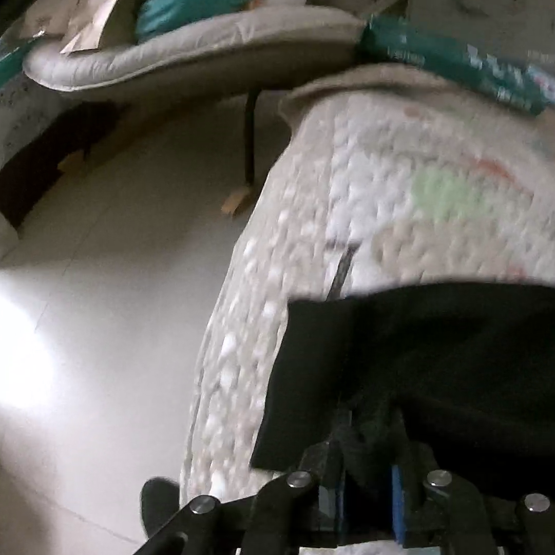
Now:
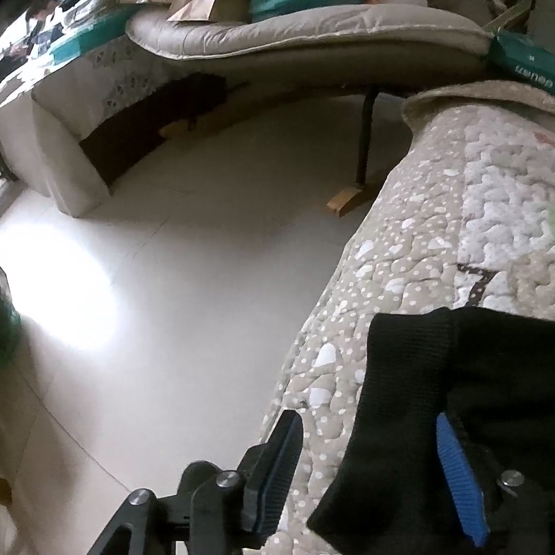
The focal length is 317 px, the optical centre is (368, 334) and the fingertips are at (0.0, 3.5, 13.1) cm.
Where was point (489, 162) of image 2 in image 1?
[356, 145]
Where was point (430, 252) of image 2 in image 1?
[302, 236]
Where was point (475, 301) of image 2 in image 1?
[344, 271]
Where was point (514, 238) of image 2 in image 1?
[377, 210]
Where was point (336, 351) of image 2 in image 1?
[236, 337]
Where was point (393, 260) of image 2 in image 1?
[272, 250]
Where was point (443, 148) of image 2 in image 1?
[315, 139]
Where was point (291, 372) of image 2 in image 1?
[204, 364]
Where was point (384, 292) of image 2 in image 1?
[267, 279]
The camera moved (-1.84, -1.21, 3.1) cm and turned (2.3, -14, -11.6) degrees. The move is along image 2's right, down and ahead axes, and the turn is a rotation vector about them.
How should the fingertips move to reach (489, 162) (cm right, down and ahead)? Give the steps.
In image 1: (356, 145)
Lens distortion: too large to triangulate
Estimated depth ~ 23.9 cm
Right of the camera ~ 10.9 cm
Down from the camera ~ -15.4 cm
From the fingertips = (right, down, depth) - fingertips = (10.9, -15.4, 23.9) - (0.0, 3.5, 13.1) = (10.9, -18.9, 10.8) cm
Between the fingers? no
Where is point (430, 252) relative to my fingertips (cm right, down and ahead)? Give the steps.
In image 1: (302, 236)
Lens distortion: too large to triangulate
Estimated depth ~ 19.3 cm
Right of the camera ~ 3.9 cm
Down from the camera ~ -5.2 cm
From the fingertips = (right, down, depth) - fingertips = (3.9, -5.2, 19.3) - (0.0, 3.5, 13.1) = (3.9, -8.7, 6.2) cm
Between the fingers? no
